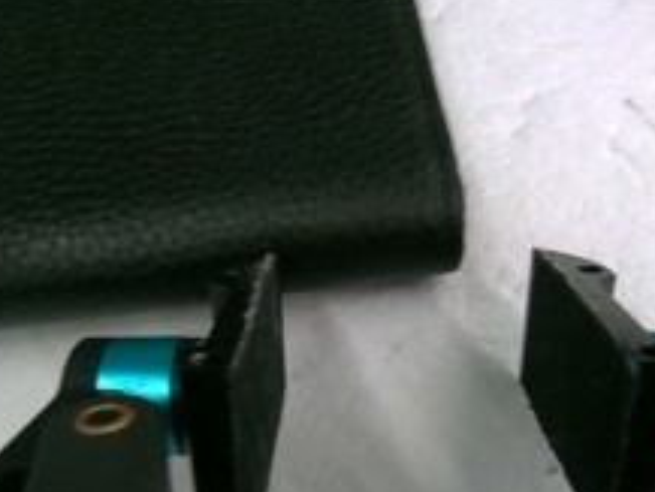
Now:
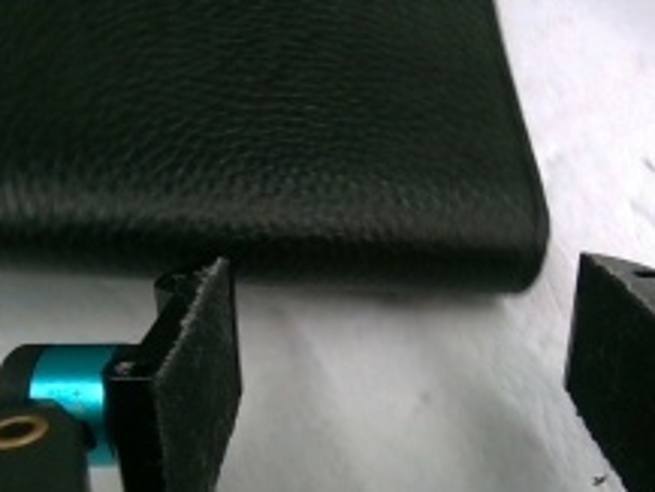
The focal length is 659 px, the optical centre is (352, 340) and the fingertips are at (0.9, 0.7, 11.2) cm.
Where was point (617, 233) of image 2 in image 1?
[595, 175]
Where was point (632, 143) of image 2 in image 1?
[611, 82]
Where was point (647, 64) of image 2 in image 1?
out of view
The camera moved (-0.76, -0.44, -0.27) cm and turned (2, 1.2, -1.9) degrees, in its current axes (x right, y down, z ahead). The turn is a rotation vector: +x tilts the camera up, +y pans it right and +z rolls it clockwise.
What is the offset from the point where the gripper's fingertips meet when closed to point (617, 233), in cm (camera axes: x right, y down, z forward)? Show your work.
Match in image 1: (595, 175)
Lens distortion: small
Without the rotation = (595, 175) rotated by (-2, -1.2, 1.9) degrees = (582, 208)
Parallax in x = 582 - 617 = -35 px
Pixels from centre = 582 - 352 = 230 px
Depth = (focal length * move right - pixels from centre * move ahead) / parallax = (659 * (-0.76) - 230 * (-0.27)) / (-35) = (-500.84 - (-62.1)) / (-35) = -438.74 / (-35) = 12.5 cm
Right of the camera = (x - centre x) * depth / focal length = (617 - 352) * 12.5 / 659 = 5.0 cm
Down from the camera = (y - centre y) * depth / focal length = (233 - 340) * 12.5 / 659 = -2.0 cm
Offset = (right, down, depth) - fingertips = (5.0, -2.0, 12.5) - (0.9, 0.7, 11.2) = (4.1, -2.7, 1.3) cm
Would the fingertips close on that exact spot? no
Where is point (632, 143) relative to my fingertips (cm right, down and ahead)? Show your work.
Match in image 1: (611, 82)
Lens distortion: small
Without the rotation = (611, 82) rotated by (-2, -1.2, 1.9) degrees = (600, 118)
Parallax in x = 600 - 632 = -32 px
Pixels from centre = 600 - 352 = 248 px
Depth = (focal length * move right - pixels from centre * move ahead) / parallax = (659 * (-0.76) - 248 * (-0.27)) / (-32) = (-500.84 - (-66.96)) / (-32) = -433.88 / (-32) = 13.6 cm
Right of the camera = (x - centre x) * depth / focal length = (632 - 352) * 13.6 / 659 = 5.8 cm
Down from the camera = (y - centre y) * depth / focal length = (143 - 340) * 13.6 / 659 = -4.1 cm
Offset = (right, down, depth) - fingertips = (5.8, -4.1, 13.6) - (0.9, 0.7, 11.2) = (4.9, -4.8, 2.4) cm
Would the fingertips close on that exact spot? no
